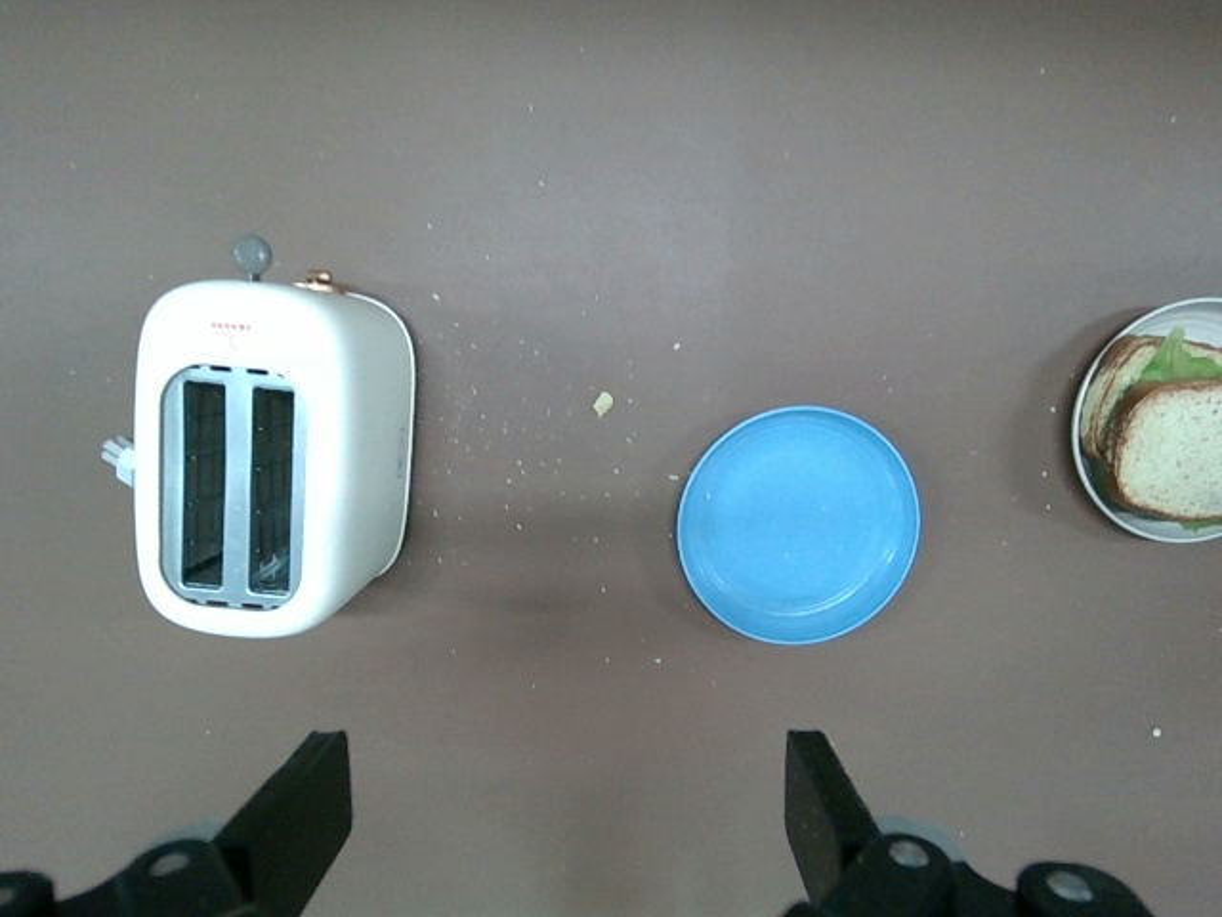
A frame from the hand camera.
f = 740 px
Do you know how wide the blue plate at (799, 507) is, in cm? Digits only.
19.7

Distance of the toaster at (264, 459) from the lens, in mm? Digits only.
464

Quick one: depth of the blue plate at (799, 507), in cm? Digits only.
61.5

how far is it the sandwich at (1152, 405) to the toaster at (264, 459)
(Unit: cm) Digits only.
62.8

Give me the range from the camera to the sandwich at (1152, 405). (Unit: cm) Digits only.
54.7

